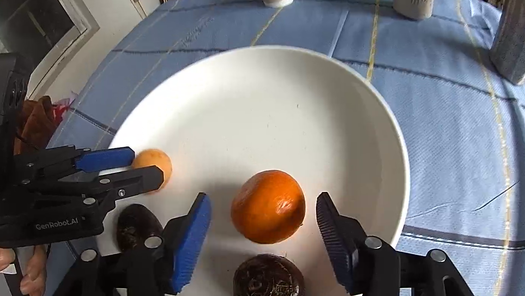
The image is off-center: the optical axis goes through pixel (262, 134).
Q1. How is the tangerine positioned relative to the camera? Give its x, y, z in millimeters, where the axes are x right, y down, z forward.
A1. (2, 35, 118)

